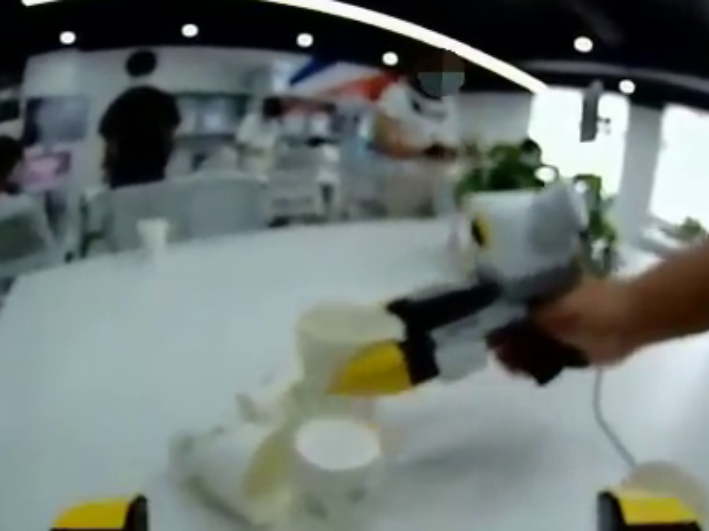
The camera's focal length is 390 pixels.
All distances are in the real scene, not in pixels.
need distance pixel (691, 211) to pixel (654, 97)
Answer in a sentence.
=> The distance is about 68.4 inches.
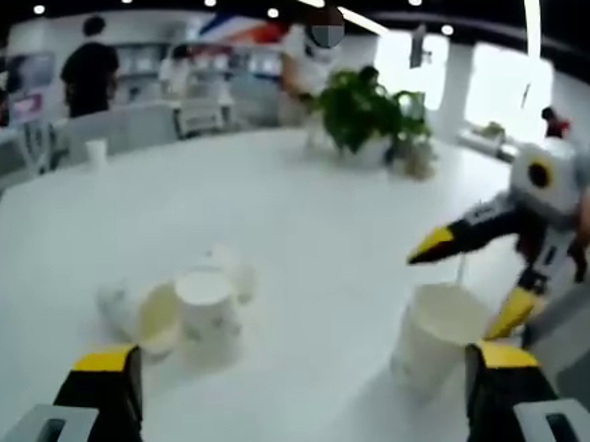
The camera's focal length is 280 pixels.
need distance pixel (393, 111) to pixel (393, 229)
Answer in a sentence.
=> The distance is about 19.1 inches.
